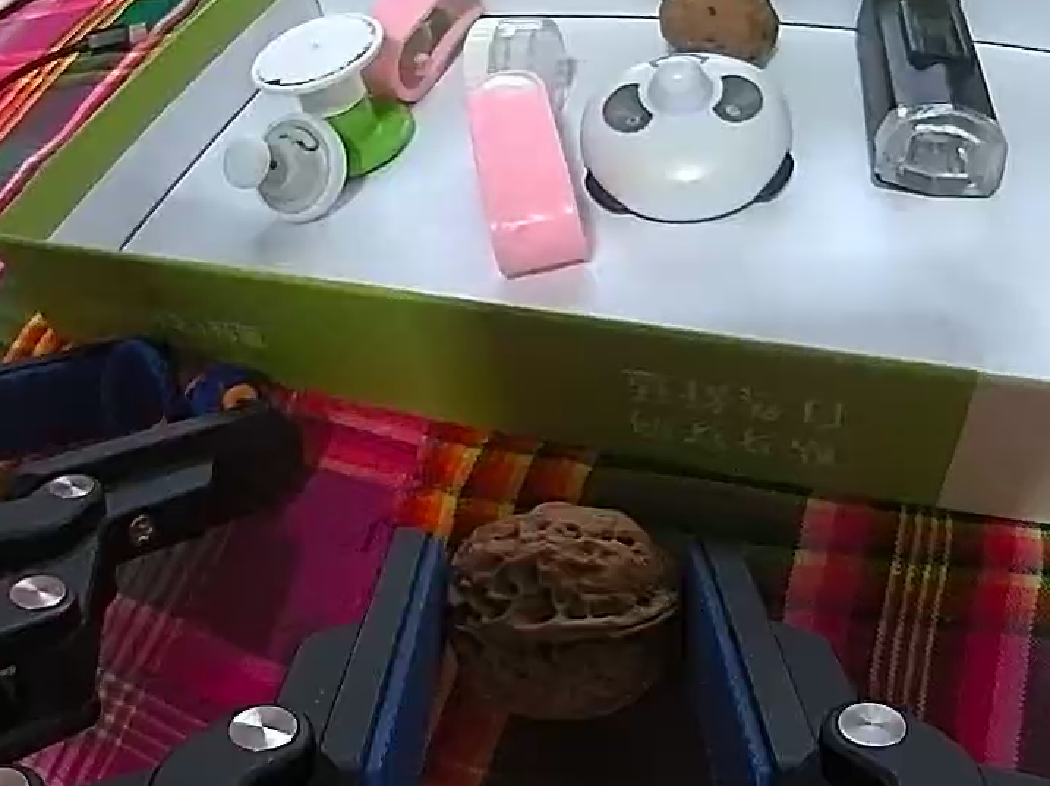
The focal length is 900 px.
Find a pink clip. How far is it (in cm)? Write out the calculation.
Position in the image: (516, 136)
Edges: (479, 182), (567, 161)
Span in pixels = √((567 − 479)² + (182 − 161)²) = 90 px
True span ≈ 1.8 cm
Depth = focal length × true span / span in pixels = 900 × 1.8 / 90 = 18.0 cm
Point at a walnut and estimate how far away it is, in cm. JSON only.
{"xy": [710, 10], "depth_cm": 20.4}
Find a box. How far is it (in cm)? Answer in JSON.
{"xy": [1037, 354], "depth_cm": 14.8}
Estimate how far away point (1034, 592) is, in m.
0.12
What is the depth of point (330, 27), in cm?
21.3
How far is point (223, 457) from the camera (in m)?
0.14
